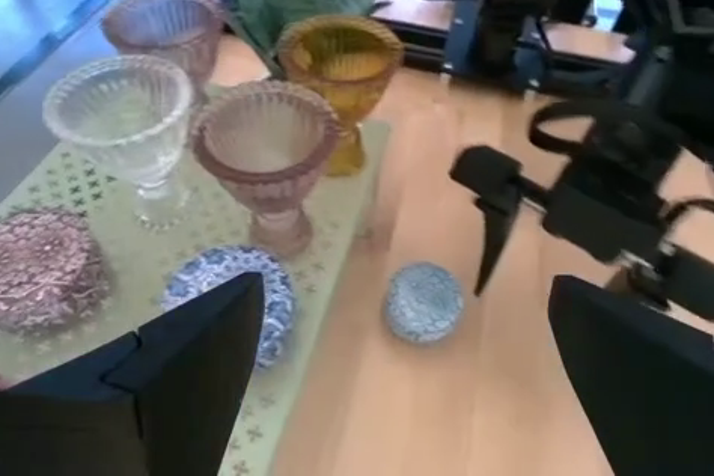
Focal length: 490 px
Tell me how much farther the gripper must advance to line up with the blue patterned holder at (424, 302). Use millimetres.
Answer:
Roughly 239 mm
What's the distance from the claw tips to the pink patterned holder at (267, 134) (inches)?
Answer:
Roughly 6.0 in
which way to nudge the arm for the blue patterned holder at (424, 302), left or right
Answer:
Right
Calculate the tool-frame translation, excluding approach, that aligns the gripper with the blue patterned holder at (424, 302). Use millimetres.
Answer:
Right: 39 mm / down: 143 mm
